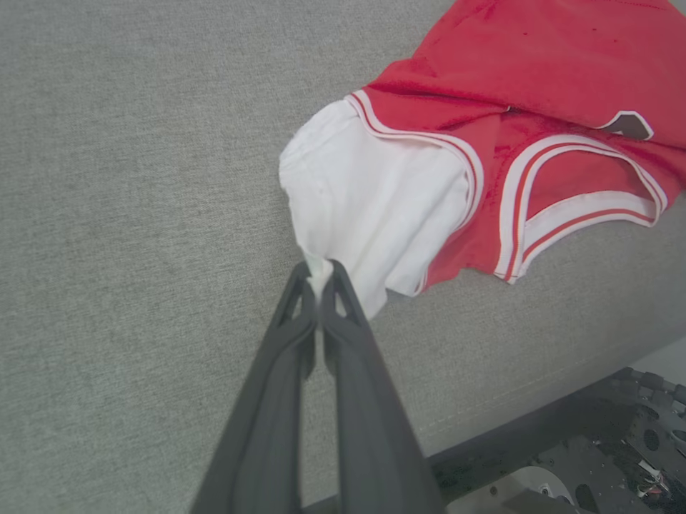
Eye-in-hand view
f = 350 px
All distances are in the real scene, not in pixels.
point (652,325) → point (544,464) length	11.6 inches
viewer distance to the sleeve @ (374,208)	6.5 inches
more distant of point (652,325) / point (50,117)	Point (652,325)
closest to lens, point (544,464) or point (612,139)	Point (612,139)
